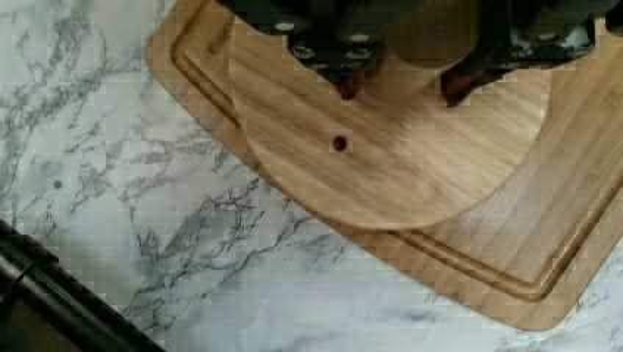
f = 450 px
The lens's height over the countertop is 11.1 inches.
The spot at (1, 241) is 3.4 inches above the countertop.
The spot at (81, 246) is 0.0 inches above the countertop.
